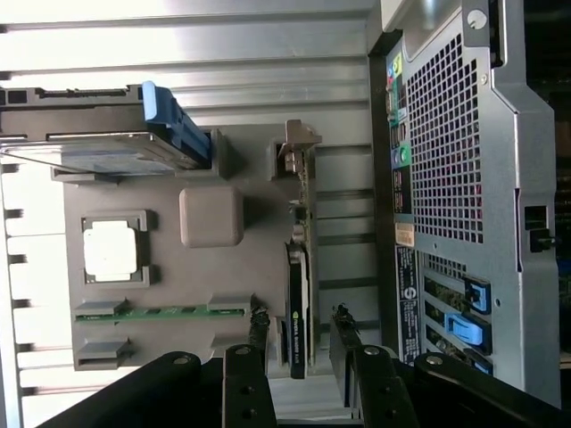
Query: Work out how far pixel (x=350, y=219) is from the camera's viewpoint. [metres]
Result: around 0.315 metres
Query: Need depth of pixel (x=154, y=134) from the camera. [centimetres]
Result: around 15.8 centimetres
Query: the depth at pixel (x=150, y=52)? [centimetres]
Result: around 30.6 centimetres
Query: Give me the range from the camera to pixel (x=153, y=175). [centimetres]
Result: around 30.1 centimetres
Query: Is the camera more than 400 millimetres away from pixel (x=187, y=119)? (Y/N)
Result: N
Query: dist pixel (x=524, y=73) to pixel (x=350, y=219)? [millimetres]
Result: around 177 millimetres
